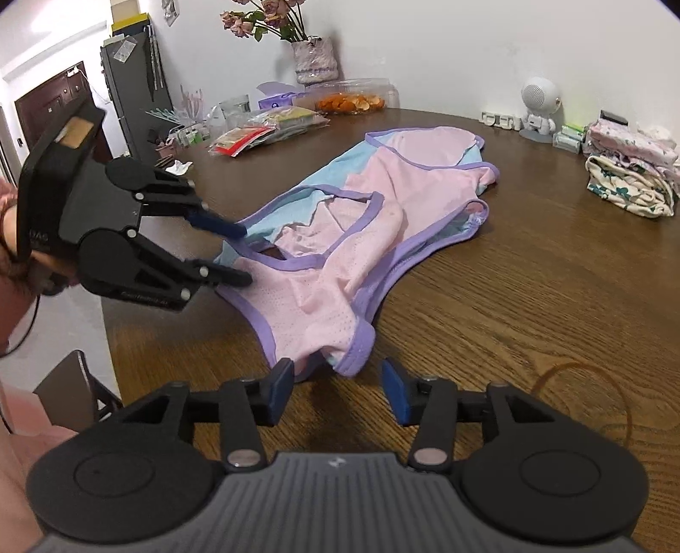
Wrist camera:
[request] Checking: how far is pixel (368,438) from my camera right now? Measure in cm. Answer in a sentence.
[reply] Relative to the camera, pixel (368,438) sits at a depth of 15.5 centimetres.
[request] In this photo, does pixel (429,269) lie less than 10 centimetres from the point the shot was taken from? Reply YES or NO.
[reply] NO
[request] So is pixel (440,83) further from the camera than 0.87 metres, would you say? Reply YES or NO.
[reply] NO
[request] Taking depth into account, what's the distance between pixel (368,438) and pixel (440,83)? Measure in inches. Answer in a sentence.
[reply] The real-world distance between pixel (368,438) and pixel (440,83) is approximately 31.6 inches.
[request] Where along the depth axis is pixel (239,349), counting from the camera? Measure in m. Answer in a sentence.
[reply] The distance between the lens and pixel (239,349) is 0.216 metres.
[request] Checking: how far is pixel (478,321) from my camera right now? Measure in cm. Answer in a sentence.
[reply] From the viewpoint of this photo, pixel (478,321) is 20.3 centimetres away.
